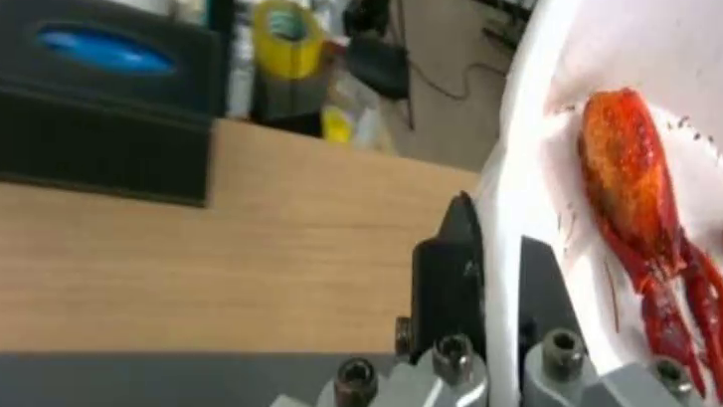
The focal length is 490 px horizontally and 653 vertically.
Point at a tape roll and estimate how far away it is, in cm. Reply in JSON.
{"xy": [287, 34], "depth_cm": 90.4}
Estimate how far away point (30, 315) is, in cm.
40.8
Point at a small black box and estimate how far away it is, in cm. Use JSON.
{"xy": [89, 92], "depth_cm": 43.3}
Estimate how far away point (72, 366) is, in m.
0.402
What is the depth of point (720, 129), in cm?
23.0
